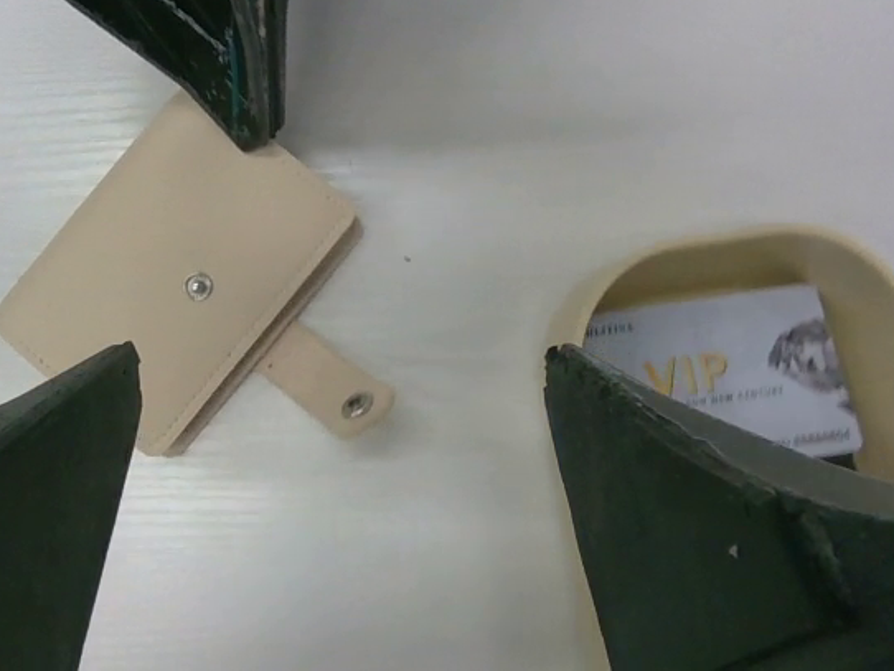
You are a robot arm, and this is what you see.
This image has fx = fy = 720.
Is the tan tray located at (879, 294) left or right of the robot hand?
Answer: right
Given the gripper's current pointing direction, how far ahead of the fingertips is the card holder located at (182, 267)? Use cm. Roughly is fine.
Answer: 6 centimeters
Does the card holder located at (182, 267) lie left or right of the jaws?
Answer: left
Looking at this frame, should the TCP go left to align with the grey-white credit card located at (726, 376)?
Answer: nope
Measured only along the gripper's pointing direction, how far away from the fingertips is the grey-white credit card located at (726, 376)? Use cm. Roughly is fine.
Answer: 4 centimeters
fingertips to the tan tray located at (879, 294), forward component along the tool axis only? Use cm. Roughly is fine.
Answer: 5 centimeters
